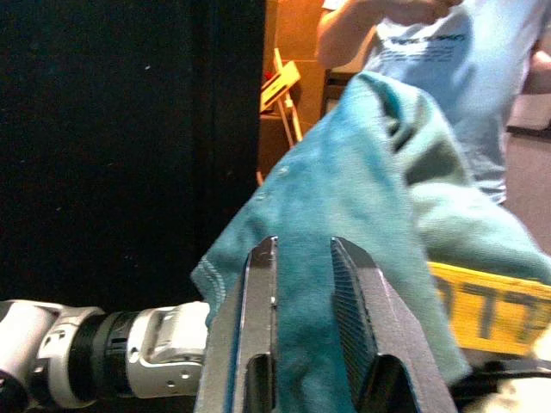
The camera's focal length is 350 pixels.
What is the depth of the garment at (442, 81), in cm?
71.2
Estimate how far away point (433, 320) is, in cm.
10.9
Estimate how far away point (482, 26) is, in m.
0.646
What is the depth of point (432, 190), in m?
0.152
